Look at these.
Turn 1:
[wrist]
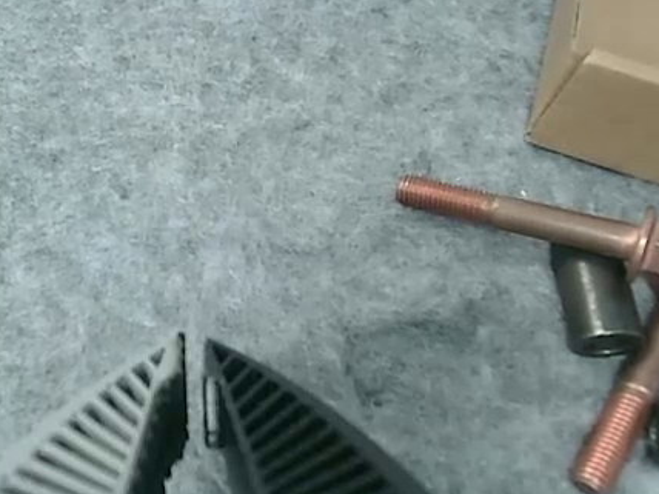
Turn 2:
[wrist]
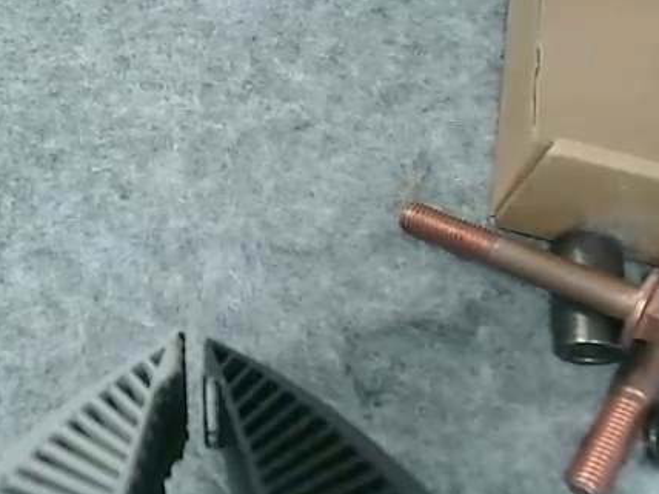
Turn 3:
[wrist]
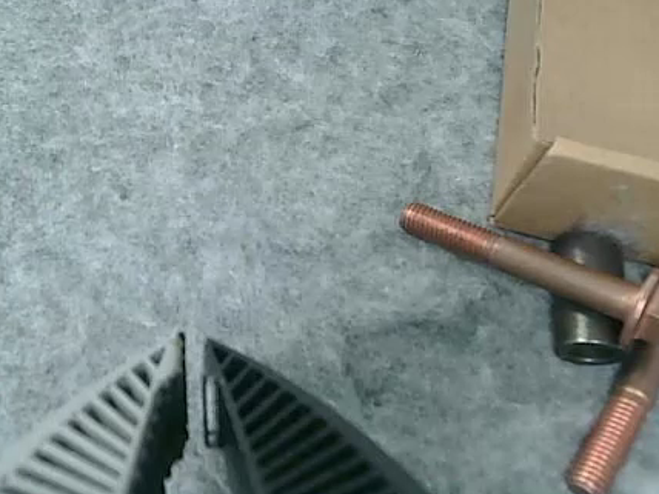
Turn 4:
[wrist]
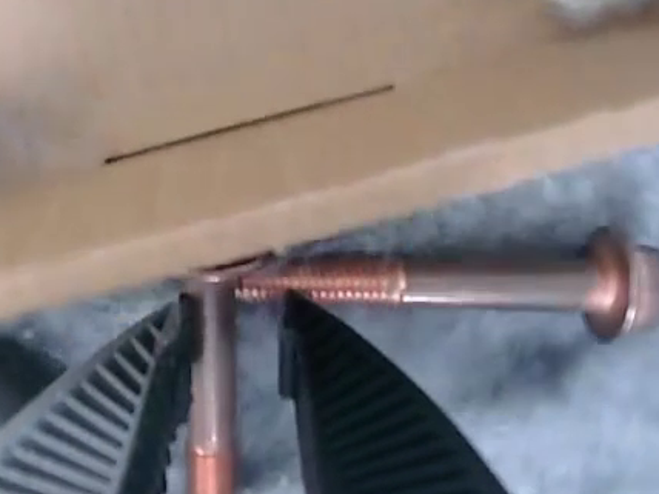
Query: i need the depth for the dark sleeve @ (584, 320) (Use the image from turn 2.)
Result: 19.5 cm.
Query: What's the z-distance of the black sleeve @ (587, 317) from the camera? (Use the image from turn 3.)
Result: 19.2 cm.
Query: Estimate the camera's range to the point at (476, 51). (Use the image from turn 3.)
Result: 24.5 cm.
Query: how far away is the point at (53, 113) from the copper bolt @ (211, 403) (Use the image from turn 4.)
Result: 5.9 cm.
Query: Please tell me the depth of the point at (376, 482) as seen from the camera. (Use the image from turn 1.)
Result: 9.5 cm.
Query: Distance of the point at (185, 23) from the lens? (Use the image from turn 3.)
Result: 23.2 cm.
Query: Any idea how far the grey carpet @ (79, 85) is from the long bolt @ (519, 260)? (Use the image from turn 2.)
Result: 14.4 cm.
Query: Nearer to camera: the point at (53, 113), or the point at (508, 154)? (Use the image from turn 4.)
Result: The point at (508, 154).
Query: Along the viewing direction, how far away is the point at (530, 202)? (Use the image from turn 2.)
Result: 20.8 cm.
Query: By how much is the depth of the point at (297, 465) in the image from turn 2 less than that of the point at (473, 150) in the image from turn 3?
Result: 12.8 cm.
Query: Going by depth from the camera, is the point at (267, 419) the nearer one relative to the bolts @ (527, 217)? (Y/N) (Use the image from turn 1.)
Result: Y.
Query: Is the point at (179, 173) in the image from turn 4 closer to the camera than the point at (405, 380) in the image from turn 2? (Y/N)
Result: Y.
